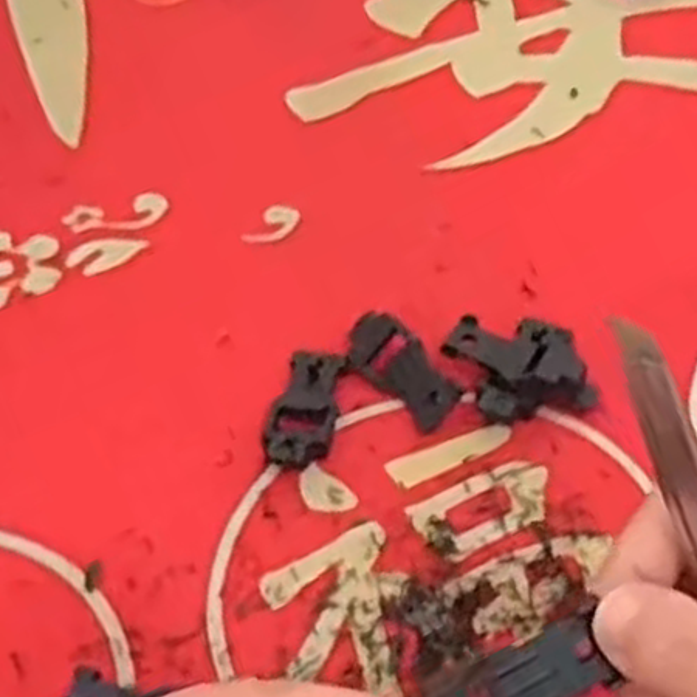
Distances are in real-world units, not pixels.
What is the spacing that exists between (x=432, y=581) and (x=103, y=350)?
0.152 m

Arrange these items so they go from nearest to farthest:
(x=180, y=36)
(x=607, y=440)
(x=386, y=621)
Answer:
(x=386, y=621), (x=607, y=440), (x=180, y=36)

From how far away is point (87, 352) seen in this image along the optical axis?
0.411m

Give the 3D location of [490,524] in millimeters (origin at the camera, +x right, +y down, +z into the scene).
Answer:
(45, 56, 348)

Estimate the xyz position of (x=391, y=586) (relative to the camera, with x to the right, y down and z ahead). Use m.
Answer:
(0.014, 0.071, 0.335)

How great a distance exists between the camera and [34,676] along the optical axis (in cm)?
32.7

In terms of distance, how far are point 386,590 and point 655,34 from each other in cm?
35.9

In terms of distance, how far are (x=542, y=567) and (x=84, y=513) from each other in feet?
0.472

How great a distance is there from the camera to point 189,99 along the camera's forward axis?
0.521 meters

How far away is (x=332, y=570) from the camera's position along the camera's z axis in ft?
1.124

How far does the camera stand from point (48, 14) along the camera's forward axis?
0.585m

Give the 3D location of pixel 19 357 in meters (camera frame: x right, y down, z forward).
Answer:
(-0.114, 0.002, 0.412)

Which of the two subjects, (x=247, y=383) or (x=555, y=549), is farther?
(x=247, y=383)

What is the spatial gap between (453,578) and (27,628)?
123 millimetres

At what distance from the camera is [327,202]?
0.467m

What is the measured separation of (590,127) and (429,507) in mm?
229

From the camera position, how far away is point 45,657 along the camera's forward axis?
33.1 centimetres

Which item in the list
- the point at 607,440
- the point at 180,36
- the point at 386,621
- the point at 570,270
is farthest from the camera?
the point at 180,36

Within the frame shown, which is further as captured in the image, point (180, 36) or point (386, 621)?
point (180, 36)

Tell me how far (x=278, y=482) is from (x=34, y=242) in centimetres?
16.2

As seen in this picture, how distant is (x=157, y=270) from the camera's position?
0.441 metres

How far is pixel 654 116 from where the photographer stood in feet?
1.656

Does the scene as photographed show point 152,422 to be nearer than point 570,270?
Yes
